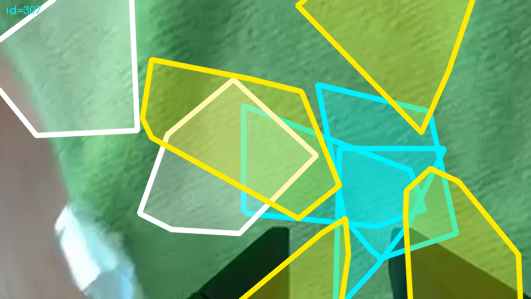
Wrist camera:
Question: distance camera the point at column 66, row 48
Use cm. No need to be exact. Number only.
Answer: 14

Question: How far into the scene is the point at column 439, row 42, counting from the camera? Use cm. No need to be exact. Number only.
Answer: 12

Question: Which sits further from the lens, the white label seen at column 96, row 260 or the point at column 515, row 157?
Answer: white label seen at column 96, row 260

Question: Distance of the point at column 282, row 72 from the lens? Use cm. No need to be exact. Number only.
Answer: 13

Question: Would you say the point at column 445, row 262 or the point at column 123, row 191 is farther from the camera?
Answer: point at column 123, row 191

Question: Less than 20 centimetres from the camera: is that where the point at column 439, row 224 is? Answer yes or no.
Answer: Yes

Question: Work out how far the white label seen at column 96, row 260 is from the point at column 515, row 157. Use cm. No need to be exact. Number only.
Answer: 11

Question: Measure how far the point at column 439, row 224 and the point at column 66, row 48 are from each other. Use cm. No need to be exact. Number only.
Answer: 11

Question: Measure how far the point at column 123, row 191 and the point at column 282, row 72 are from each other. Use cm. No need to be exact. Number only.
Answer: 5

